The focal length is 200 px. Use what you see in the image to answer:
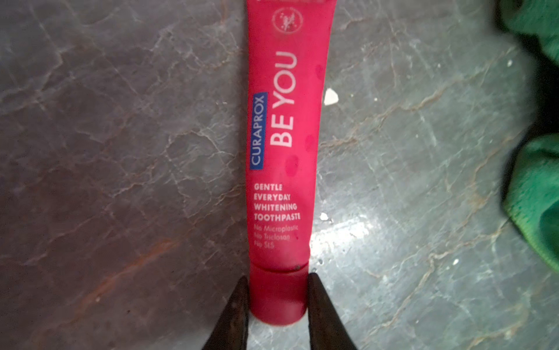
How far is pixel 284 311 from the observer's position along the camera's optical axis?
0.278 ft

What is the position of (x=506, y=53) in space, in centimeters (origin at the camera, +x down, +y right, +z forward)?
(-7.3, 14.9, 12.7)

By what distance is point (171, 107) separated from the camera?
99 mm

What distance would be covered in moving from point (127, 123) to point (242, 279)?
8.9cm

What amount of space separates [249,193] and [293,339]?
0.088m

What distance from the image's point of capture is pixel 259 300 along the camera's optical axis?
0.086m

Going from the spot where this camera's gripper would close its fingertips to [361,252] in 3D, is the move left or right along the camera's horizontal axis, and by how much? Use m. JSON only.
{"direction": "right", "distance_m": 0.050}

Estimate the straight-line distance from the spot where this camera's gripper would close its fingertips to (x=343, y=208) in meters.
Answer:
0.053

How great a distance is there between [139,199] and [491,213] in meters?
0.215

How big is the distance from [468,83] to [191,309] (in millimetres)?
207

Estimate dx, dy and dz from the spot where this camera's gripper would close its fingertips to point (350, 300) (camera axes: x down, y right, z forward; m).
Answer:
(0.021, 0.043, 0.022)

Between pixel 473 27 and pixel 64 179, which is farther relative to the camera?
pixel 473 27

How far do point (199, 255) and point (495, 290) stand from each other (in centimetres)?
19.6

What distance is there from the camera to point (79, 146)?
3.68 inches

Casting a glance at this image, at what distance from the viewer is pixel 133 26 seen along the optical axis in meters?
0.095

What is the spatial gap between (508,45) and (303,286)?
19.1cm

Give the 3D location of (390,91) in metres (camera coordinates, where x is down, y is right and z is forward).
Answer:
(-0.046, 0.067, 0.116)

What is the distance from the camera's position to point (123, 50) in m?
0.095

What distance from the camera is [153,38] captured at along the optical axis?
0.096 meters

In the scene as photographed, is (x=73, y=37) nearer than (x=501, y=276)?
Yes

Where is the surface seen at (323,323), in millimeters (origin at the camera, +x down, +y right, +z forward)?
(47, 15, 66)

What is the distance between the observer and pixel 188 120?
0.100m

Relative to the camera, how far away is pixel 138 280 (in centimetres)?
10.0

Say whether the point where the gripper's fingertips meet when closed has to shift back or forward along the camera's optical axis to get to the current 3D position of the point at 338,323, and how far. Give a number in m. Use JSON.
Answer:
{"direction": "back", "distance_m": 0.030}

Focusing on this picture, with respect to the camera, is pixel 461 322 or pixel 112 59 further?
pixel 461 322
